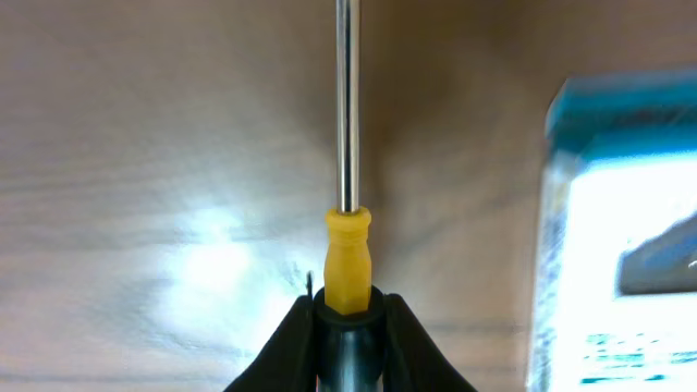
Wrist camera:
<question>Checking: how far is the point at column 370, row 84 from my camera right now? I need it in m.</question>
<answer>0.133</answer>
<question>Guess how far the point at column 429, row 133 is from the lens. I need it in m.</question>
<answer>0.139</answer>
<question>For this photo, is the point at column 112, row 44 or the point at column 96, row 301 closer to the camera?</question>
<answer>point at column 112, row 44</answer>
